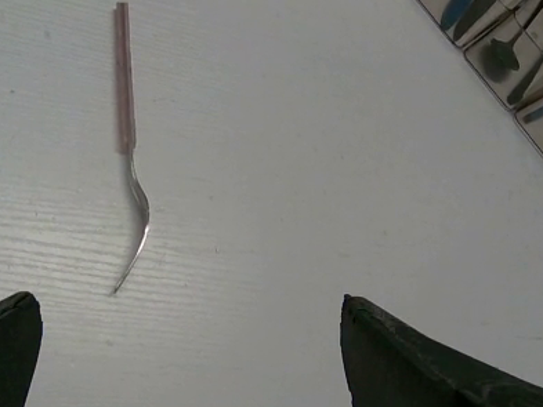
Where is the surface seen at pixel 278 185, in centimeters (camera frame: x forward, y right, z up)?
(41.4, 0.4, 1.3)

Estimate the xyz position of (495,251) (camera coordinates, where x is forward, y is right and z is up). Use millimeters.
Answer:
(492, 193, -43)

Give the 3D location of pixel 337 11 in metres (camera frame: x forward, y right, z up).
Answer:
(0.502, 0.057, 0.169)

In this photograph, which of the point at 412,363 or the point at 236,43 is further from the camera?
the point at 236,43

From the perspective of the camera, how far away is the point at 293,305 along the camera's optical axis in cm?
38.7

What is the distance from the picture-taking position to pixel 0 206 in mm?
318

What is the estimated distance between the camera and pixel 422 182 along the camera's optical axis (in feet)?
1.572

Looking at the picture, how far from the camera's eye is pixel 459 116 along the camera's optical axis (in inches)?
20.78

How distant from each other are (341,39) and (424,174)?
137 mm

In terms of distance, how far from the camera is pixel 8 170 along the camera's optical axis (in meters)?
0.327

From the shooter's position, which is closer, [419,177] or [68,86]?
[68,86]

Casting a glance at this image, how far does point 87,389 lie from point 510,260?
374mm

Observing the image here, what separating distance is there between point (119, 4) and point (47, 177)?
0.487 ft

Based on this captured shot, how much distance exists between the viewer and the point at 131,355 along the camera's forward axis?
32.4cm

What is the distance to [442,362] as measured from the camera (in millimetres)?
97

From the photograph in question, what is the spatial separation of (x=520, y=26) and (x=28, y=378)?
0.554 m

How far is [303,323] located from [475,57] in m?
0.332

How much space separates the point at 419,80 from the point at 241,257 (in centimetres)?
25.5

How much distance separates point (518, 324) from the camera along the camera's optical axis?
0.476 metres

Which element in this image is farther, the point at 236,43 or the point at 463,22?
the point at 463,22

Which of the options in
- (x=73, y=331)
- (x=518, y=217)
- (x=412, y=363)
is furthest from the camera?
(x=518, y=217)

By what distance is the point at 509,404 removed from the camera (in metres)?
0.076

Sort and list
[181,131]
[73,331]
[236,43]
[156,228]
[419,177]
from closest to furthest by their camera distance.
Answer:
[73,331]
[156,228]
[181,131]
[236,43]
[419,177]
